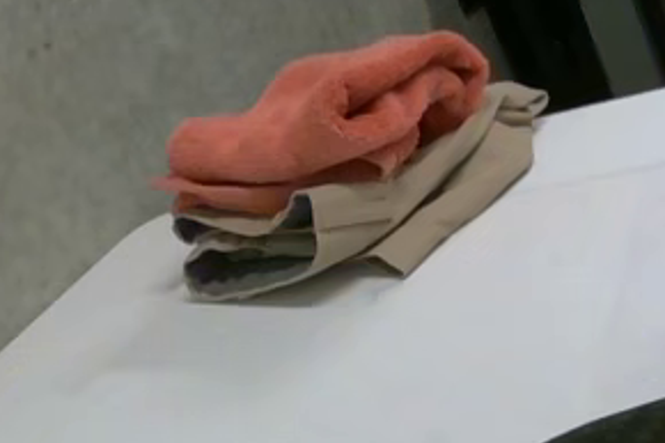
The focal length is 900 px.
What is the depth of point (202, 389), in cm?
55.4
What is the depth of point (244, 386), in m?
0.53
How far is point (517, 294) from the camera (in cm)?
49.1
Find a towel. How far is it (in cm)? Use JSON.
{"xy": [345, 118], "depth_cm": 56.6}
